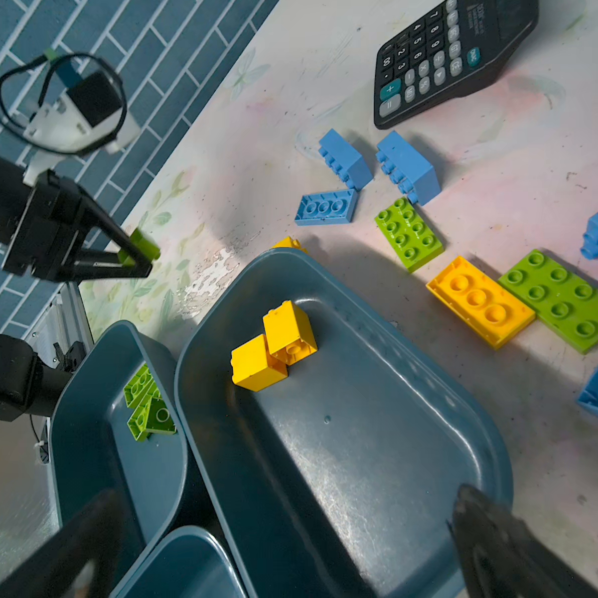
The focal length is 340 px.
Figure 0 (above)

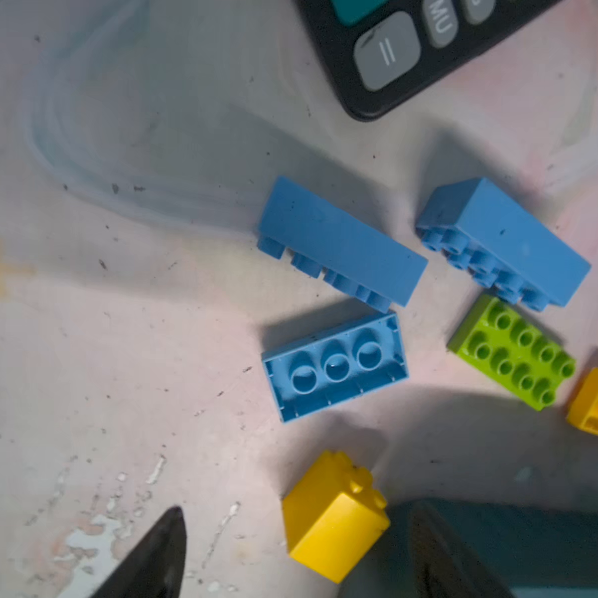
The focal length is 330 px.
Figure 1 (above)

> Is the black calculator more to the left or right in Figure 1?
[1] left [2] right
[2] right
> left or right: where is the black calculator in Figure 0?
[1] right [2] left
[1] right
